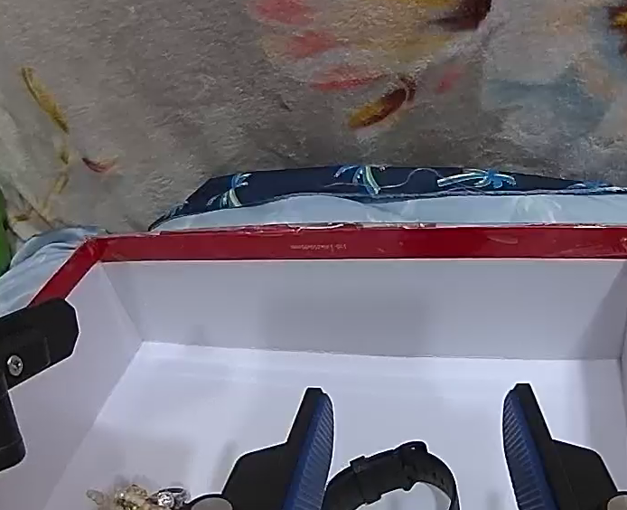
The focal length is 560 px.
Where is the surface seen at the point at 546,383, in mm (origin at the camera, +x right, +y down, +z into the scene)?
(122, 69, 274)

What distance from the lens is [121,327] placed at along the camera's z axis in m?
0.369

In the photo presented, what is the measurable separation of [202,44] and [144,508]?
0.294 m

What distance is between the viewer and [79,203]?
0.523 meters

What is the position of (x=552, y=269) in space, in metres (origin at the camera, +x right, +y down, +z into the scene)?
(0.113, 0.006, 0.249)

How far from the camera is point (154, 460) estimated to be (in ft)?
0.989

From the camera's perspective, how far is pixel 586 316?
0.848ft

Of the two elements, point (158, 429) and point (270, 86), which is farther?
point (270, 86)

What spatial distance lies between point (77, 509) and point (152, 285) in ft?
0.479

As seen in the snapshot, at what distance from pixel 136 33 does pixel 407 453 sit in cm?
33.2

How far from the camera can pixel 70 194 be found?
0.518 metres

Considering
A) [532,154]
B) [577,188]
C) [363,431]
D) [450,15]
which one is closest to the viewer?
[363,431]

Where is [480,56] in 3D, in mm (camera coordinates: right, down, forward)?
(101, -126, 326)

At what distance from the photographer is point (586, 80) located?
1.025 feet

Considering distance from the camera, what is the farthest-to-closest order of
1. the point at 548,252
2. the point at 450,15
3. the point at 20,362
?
the point at 450,15
the point at 548,252
the point at 20,362

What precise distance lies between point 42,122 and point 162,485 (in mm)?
342

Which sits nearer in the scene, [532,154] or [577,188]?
[577,188]

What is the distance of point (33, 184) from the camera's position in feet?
1.735

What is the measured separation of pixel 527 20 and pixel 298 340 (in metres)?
0.237

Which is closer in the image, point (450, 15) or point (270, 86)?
point (450, 15)

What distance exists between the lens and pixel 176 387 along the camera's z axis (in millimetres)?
345

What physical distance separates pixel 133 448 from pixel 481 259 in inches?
9.01

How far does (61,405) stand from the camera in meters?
0.313
